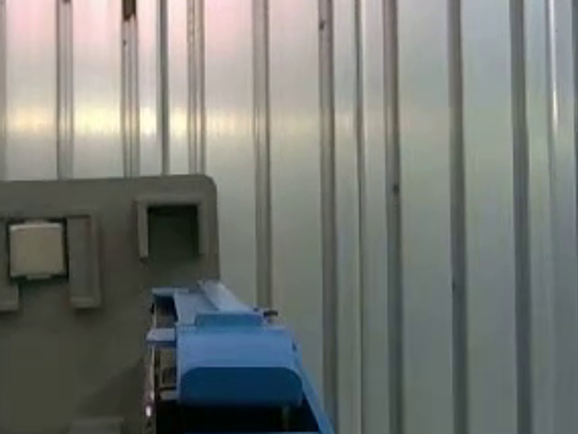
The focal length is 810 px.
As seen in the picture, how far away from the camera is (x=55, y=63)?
472 millimetres

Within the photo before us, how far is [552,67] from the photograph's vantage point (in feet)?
1.731

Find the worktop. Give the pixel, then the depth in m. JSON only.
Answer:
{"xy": [497, 228], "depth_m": 0.518}

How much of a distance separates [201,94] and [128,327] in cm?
14.7

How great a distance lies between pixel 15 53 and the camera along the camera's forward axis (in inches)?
18.43

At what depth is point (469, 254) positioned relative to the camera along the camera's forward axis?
51.4 centimetres

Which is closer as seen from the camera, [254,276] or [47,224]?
[47,224]

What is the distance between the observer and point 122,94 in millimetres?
479

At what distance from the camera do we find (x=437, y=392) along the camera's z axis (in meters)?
0.509

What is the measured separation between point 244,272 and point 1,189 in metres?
0.154

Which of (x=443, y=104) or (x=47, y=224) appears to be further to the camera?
(x=443, y=104)

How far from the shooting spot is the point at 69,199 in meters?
0.463

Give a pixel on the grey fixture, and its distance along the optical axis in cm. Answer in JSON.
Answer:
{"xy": [41, 329], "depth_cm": 45.9}

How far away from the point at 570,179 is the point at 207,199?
0.226m

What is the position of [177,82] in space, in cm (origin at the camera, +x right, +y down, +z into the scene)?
(-6.8, -8.2, 48.5)

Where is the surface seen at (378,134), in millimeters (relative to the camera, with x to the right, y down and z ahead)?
(53, -50, 507)

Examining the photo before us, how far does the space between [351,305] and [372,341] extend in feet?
0.084

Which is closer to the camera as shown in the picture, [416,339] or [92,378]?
[92,378]

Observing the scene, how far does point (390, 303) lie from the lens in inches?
19.94
